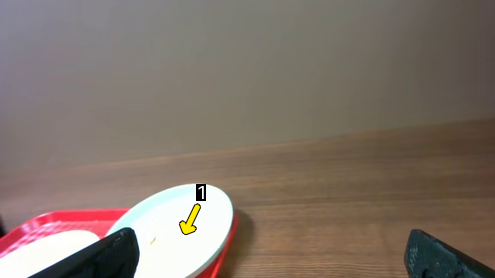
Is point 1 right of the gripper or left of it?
left

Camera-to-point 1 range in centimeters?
39.1

